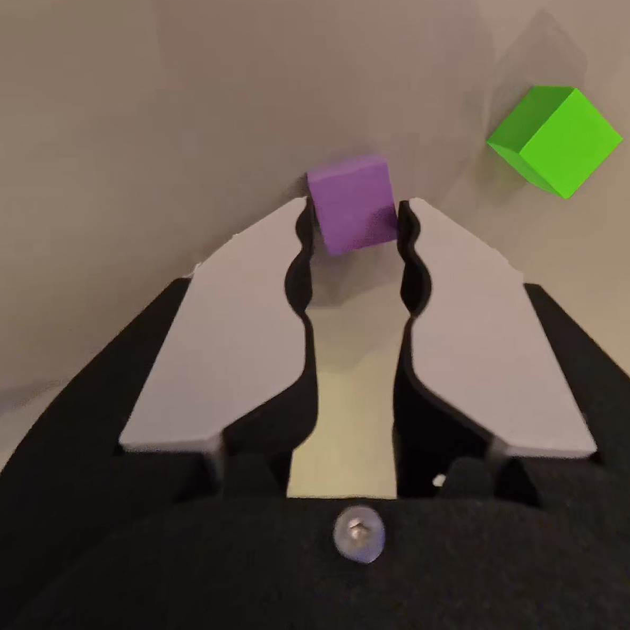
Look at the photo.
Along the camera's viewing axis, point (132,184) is 15cm out.
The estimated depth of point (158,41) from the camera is 13cm.
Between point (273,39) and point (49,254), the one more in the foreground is point (273,39).
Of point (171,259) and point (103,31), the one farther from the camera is point (171,259).
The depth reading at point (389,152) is 14cm.
